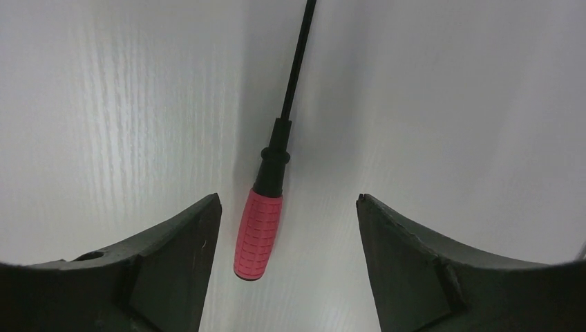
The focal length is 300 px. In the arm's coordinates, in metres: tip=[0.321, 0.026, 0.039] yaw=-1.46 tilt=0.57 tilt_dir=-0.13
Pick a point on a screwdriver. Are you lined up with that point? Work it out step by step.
Screwdriver: pixel (261, 214)
Where the gripper would land: (283, 186)
Error right in the picture ≈ -0.014 m
Error up in the picture ≈ -0.014 m
Picture right, in the arm's axes = (cos(yaw), sin(yaw)) = (cos(-1.46), sin(-1.46)) = (0.111, -0.994)
Picture up, in the arm's axes = (-sin(yaw), cos(yaw)) = (0.994, 0.111)
Move = error right × picture right + error up × picture up = -0.014 × (0.111, -0.994) + (-0.014) × (0.994, 0.111) = (-0.015, 0.012) m
New position = tip + move = (0.321, 0.026) + (-0.015, 0.012) = (0.306, 0.038) m
Length of the move = √((-0.015)² + 0.012²) = 0.019 m
Lined up (within 0.02 m)? 0.019 < 0.02, so yes
